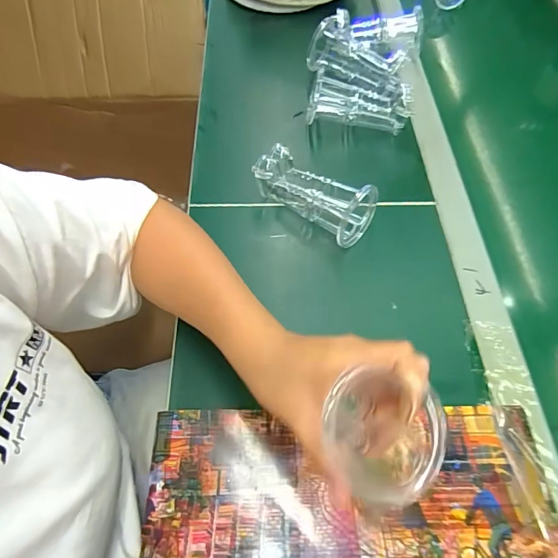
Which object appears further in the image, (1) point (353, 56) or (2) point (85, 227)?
(1) point (353, 56)

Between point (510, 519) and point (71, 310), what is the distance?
16.39 inches

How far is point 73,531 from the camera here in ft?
0.923

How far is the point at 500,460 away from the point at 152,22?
2.758 ft

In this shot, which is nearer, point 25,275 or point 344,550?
point 25,275

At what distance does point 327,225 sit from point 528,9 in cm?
106.2

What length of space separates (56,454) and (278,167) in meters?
0.348

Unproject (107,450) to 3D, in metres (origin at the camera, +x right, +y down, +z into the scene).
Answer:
(-0.137, 0.137, 0.327)

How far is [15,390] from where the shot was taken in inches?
10.50

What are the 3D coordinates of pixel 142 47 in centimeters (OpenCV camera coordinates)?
(-25.5, -43.4, 76.9)

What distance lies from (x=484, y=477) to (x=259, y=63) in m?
0.615

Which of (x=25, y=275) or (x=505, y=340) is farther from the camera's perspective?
(x=505, y=340)

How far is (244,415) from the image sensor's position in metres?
0.359

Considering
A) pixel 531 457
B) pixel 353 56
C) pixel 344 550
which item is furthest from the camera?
pixel 353 56

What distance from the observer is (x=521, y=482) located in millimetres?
340

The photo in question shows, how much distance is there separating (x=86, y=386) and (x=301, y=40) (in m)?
0.578

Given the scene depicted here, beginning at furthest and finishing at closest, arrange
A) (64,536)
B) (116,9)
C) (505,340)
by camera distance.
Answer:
1. (116,9)
2. (505,340)
3. (64,536)

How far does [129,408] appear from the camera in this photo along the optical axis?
48.9cm

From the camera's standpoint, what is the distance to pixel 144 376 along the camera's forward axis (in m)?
0.542

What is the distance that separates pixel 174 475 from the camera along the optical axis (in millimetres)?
333

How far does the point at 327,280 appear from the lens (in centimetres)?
45.3

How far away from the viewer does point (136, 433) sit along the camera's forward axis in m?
0.469

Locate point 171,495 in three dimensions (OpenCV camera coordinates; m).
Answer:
(-0.085, 0.172, 0.326)
